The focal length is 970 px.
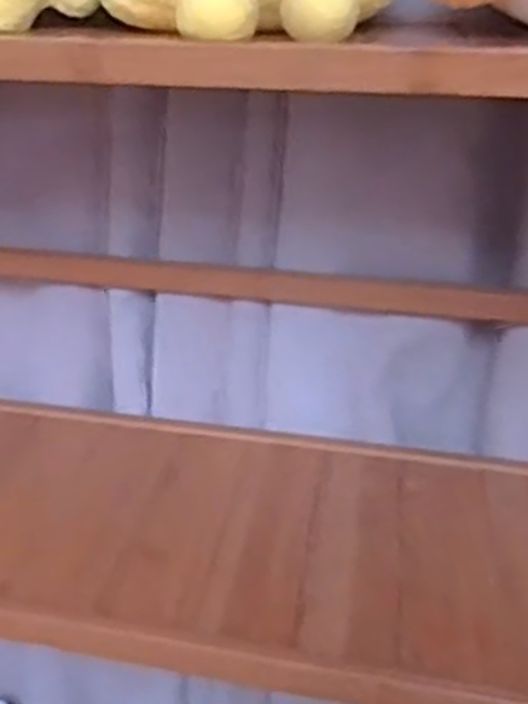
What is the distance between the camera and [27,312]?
0.828m

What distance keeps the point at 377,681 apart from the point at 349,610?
7.3 centimetres

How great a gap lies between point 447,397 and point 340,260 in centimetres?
15.2

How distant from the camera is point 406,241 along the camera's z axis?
2.492ft

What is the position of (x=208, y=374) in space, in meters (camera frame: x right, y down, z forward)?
(-0.048, 0.019, 0.819)

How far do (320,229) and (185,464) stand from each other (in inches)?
8.33

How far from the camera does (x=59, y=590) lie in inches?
24.29

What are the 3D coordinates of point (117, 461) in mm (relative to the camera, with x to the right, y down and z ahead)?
(-117, 87, 762)

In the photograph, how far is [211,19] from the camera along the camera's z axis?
48.1cm

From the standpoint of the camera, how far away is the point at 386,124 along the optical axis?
72.6 cm

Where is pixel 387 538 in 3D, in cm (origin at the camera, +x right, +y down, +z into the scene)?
(8.4, 12.9, 69.8)

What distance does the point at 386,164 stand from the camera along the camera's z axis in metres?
0.739

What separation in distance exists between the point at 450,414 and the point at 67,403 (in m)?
0.328

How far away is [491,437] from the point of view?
833 mm

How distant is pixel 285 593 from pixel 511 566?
159 millimetres

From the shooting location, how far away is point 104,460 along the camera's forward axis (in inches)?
30.01

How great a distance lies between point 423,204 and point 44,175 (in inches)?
11.88

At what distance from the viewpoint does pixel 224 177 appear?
2.483ft
